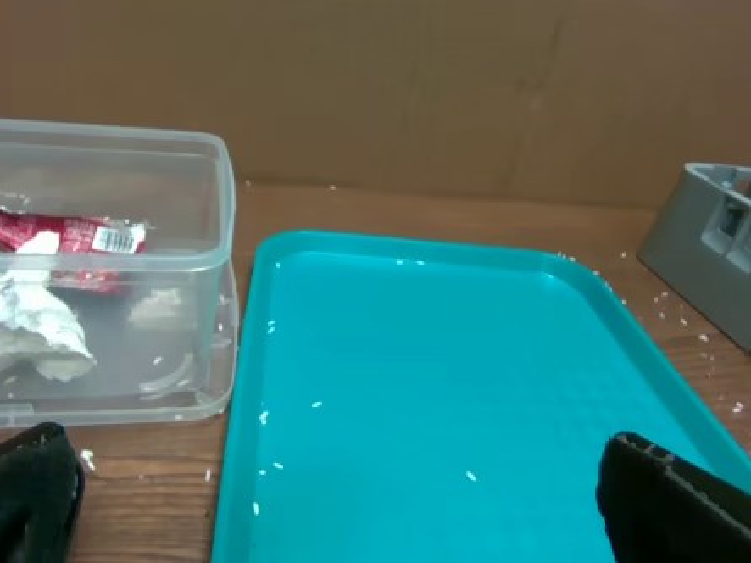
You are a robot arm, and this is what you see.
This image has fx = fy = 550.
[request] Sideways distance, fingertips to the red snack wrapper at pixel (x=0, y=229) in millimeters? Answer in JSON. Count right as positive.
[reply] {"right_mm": -233}
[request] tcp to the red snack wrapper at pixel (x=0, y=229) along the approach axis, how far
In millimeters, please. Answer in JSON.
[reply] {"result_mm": 277}
